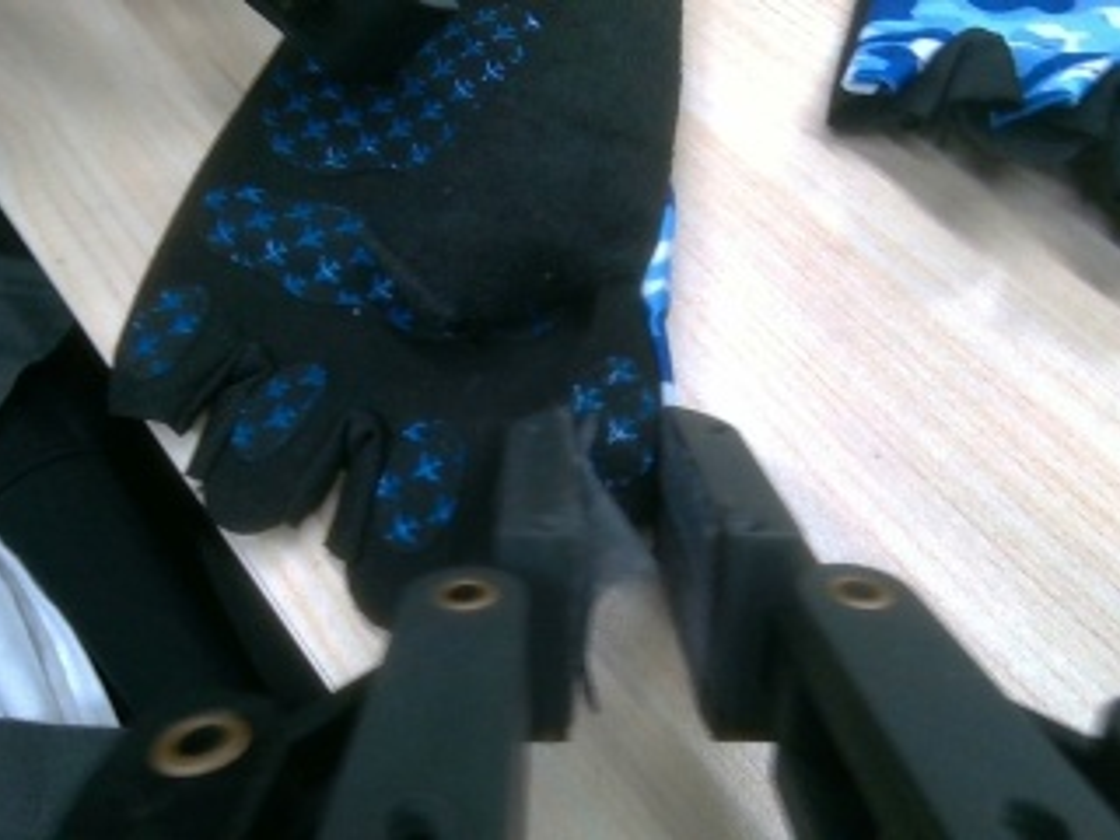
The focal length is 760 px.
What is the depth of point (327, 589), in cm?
9.1
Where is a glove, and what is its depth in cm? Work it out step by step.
Location: (390, 302)
Endpoints: (141, 287), (644, 319)
Apparent size = √((644 − 141)² + (319 − 287)²) = 504 px
Physical size ≈ 6.8 cm
Distance = focal length × physical size / apparent size = 760 × 6.8 / 504 = 10.3 cm
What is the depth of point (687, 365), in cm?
12.1
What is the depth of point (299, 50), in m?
0.119
